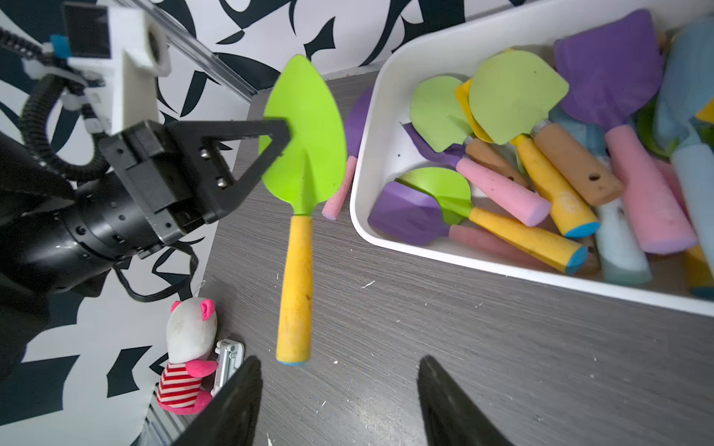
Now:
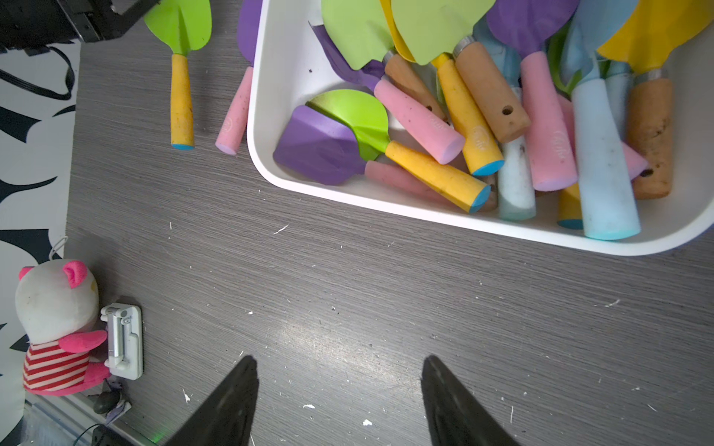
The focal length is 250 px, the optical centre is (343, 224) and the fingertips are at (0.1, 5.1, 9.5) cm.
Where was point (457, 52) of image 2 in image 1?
[535, 133]
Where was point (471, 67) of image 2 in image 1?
[551, 143]
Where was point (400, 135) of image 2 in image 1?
[483, 202]
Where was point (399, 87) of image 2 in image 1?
[480, 163]
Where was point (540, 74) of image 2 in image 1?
[628, 144]
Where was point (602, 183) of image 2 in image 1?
out of view
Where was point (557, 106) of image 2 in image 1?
[655, 171]
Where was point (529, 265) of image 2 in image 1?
[661, 343]
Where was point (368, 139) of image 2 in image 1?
[451, 206]
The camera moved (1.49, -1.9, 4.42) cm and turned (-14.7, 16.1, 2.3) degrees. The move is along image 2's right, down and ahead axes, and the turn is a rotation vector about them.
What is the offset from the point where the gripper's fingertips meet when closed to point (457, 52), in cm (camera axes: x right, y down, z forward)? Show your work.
Same point in image 1: (535, 133)
Lens distortion: small, but non-square pixels can throw off triangulation
Estimated depth ≈ 21.2 cm
Right of the camera ≈ 9.7 cm
Down from the camera ≈ -13.7 cm
Offset = (right, down, depth) - fingertips = (9.7, -13.7, 21.2) - (0.1, 5.1, 9.5) = (9.6, -18.8, 11.7) cm
Is that point where the fingertips would close? no
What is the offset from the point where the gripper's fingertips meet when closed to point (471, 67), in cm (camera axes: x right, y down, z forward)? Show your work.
Same point in image 1: (551, 143)
Lens distortion: small, but non-square pixels can throw off triangulation
Estimated depth ≈ 20.3 cm
Right of the camera ≈ 10.4 cm
Down from the camera ≈ -11.9 cm
Offset = (right, down, depth) - fingertips = (10.4, -11.9, 20.3) - (0.1, 5.1, 9.5) = (10.3, -17.0, 10.8) cm
Is that point where the fingertips would close? no
